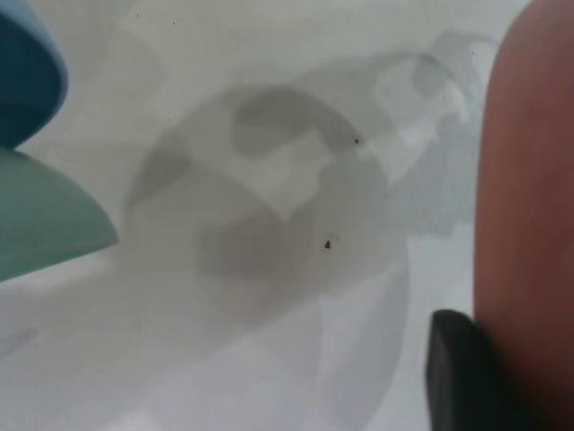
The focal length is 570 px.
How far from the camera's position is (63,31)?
25.6 cm

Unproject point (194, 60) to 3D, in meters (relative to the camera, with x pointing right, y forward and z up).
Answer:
(-0.046, 0.289, 0.078)

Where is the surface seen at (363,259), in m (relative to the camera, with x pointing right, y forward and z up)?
(0.046, 0.340, -0.027)

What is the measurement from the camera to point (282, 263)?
309 mm

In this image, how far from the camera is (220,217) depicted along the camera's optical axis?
0.955 ft

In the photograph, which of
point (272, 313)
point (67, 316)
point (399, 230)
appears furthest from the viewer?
point (399, 230)

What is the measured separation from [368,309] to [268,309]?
7.0 cm

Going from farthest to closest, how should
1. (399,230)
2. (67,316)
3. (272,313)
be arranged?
1. (399,230)
2. (272,313)
3. (67,316)

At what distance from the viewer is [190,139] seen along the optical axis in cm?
28.5

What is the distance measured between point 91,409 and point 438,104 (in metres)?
0.280

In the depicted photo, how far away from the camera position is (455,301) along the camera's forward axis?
1.240 ft

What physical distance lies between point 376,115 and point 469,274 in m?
0.129

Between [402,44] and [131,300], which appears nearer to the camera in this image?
[131,300]

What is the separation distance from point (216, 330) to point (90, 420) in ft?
0.227

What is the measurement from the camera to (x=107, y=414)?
0.255 metres

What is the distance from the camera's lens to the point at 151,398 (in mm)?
265

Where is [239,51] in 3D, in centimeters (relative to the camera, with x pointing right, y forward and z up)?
(-2.5, 30.4, 8.7)

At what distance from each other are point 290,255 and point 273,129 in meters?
0.070

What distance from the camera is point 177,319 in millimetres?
275

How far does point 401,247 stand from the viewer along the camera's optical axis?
357 mm

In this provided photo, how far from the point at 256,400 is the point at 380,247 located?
0.118 metres

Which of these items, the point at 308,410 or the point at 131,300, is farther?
the point at 308,410

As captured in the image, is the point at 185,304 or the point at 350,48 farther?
the point at 350,48
